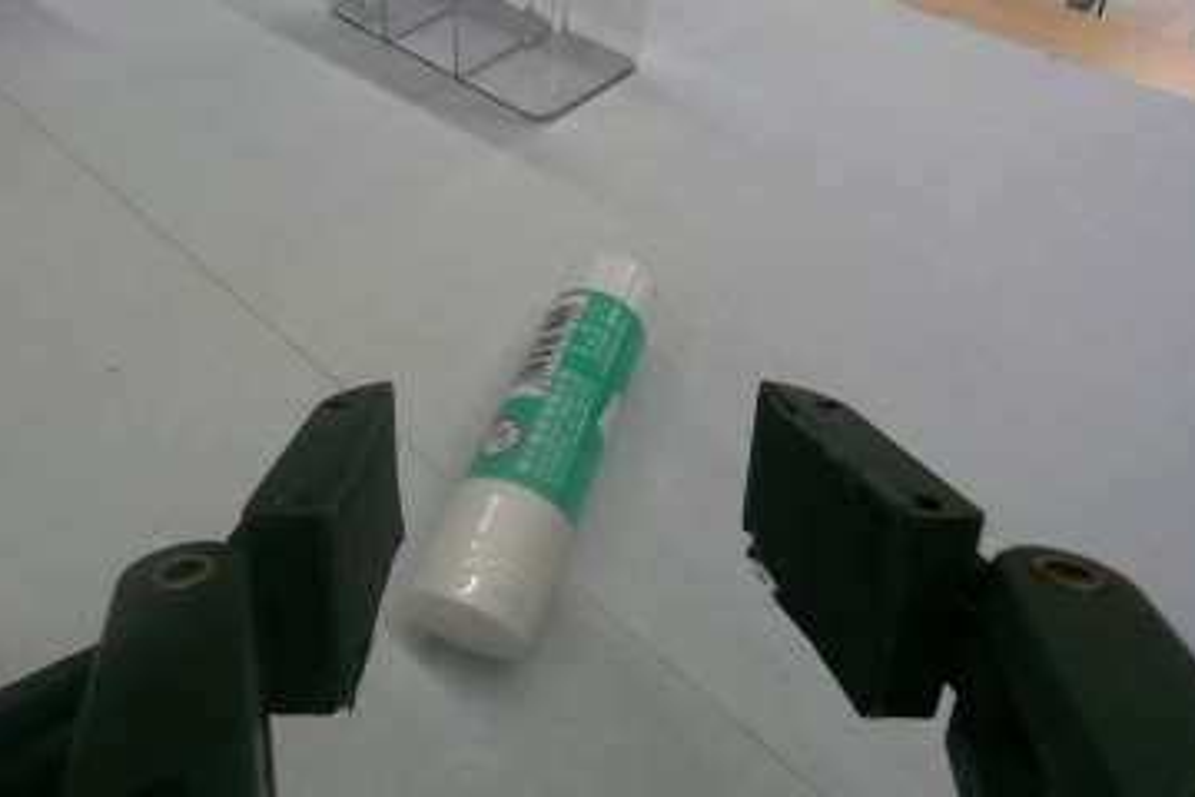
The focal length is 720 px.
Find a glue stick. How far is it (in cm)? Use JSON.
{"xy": [489, 572], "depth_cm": 13.0}
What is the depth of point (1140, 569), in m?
0.157
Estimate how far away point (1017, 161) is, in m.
0.243
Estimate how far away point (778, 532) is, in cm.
9.3
